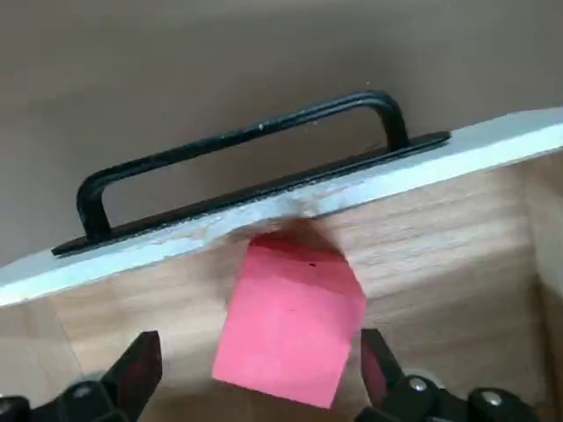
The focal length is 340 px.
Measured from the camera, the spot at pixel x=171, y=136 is 308 millimeters away.
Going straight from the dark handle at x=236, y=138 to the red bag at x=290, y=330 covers 93 millimeters.
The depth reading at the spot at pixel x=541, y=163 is 178 millimeters.
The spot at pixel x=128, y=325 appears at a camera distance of 224 millimeters.
